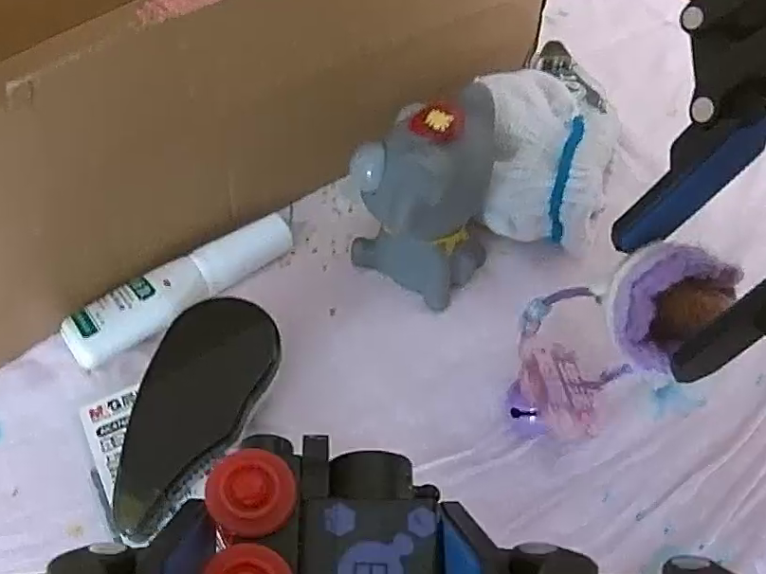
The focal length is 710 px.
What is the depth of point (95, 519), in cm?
22.2
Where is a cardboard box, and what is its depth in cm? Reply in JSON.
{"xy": [119, 146], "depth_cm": 21.1}
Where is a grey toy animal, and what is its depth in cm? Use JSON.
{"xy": [425, 180], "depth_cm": 21.3}
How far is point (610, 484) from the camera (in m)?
0.221
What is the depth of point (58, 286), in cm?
24.1
